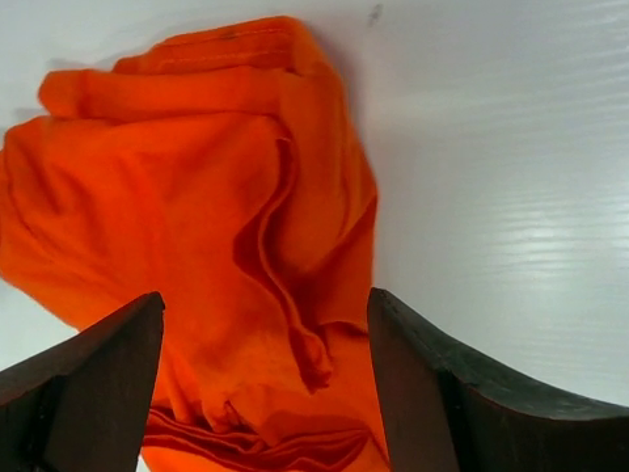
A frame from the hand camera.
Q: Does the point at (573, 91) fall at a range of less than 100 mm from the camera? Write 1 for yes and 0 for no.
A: 0
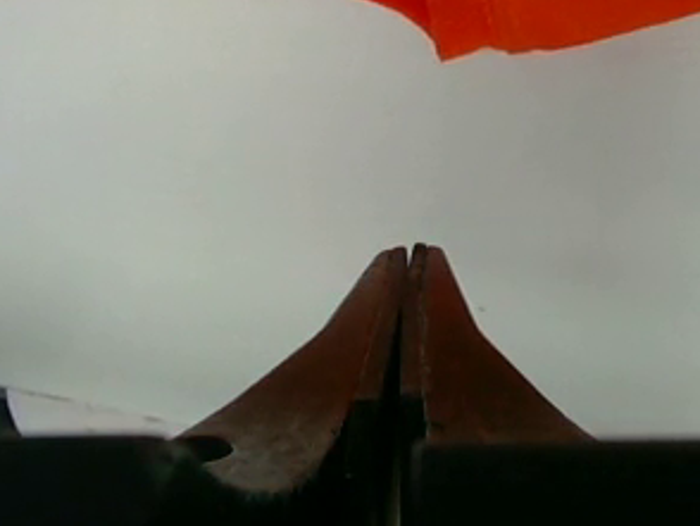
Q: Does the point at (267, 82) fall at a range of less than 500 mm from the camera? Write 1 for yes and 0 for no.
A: 1
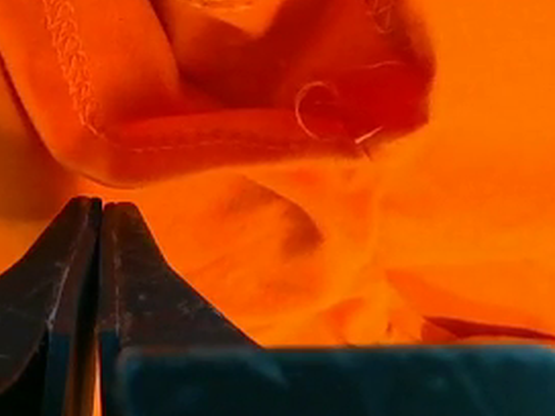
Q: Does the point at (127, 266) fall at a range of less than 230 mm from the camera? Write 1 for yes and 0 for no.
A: 1
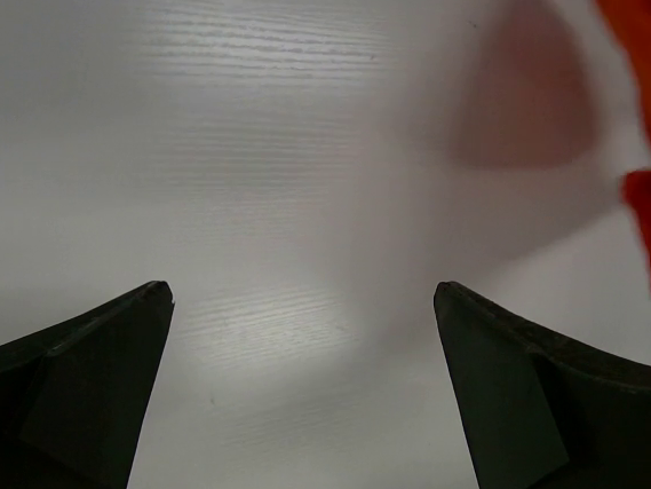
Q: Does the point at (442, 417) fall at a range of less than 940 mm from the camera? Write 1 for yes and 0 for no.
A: 1
